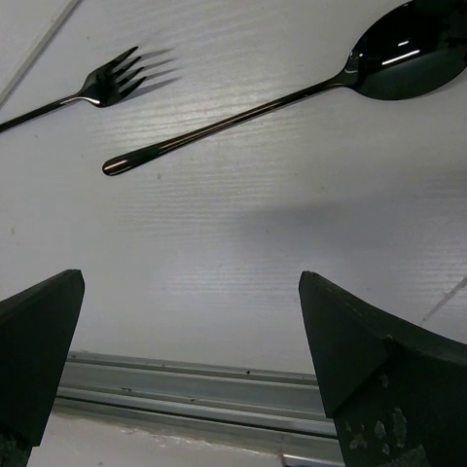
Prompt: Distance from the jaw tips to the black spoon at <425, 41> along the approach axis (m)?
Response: 0.078 m.

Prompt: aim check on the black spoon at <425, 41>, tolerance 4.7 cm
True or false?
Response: False.

